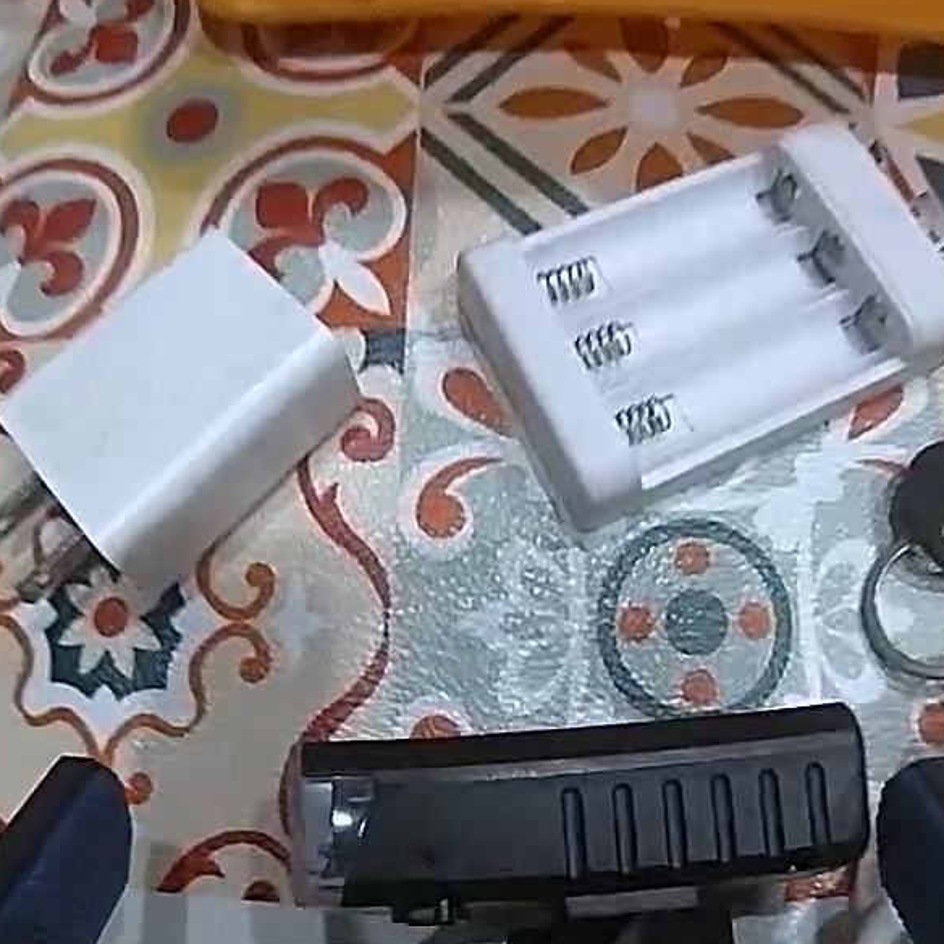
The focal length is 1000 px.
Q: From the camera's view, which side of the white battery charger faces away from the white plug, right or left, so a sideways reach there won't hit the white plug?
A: right
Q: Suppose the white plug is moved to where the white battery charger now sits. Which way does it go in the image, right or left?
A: right
